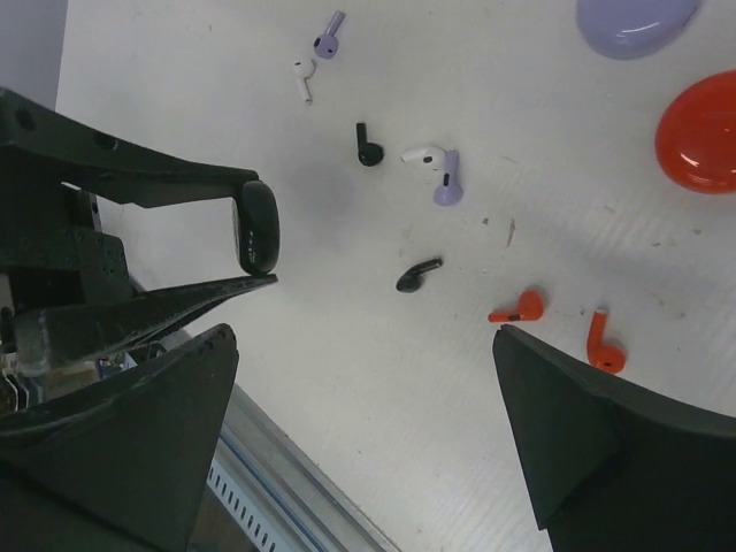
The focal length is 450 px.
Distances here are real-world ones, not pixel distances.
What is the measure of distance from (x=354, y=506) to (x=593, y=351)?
8.65 inches

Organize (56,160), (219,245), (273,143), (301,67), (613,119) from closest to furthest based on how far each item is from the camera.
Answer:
(56,160) → (613,119) → (301,67) → (273,143) → (219,245)

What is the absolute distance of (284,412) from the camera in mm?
374

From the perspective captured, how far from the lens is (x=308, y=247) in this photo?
1.121ft

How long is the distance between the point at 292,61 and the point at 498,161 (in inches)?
7.21

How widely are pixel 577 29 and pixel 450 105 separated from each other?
0.075m

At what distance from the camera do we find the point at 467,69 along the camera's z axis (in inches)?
10.18

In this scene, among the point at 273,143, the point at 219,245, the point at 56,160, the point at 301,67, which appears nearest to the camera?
the point at 56,160

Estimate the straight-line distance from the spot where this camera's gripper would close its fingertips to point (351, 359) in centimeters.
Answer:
18.3

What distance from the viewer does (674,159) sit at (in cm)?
19.1

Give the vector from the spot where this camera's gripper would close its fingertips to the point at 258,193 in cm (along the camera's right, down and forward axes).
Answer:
(-5.4, -6.0, 7.3)

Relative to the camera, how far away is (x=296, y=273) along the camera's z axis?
352 mm

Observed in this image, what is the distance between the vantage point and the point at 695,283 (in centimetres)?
20.5

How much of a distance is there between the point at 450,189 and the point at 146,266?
365mm

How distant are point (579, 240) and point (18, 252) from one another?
24.7 cm

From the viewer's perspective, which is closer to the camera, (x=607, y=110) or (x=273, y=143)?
(x=607, y=110)

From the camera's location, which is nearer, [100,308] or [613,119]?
[100,308]

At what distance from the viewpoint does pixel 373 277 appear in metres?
0.310

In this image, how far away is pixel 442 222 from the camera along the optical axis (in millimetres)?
276

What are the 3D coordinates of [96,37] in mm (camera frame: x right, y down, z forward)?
(-310, -274, 502)

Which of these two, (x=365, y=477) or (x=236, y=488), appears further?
(x=236, y=488)

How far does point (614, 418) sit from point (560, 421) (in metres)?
0.022

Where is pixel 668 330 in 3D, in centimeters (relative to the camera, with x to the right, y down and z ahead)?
(14.3, 2.5, 21.2)

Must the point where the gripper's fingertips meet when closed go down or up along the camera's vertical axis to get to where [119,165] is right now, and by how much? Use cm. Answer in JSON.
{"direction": "up", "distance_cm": 6.6}

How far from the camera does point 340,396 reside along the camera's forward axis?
13.22 inches

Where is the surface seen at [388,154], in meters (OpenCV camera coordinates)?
(0.012, -0.082, 0.294)

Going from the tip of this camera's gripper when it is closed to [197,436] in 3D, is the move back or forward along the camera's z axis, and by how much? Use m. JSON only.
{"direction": "back", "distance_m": 0.036}
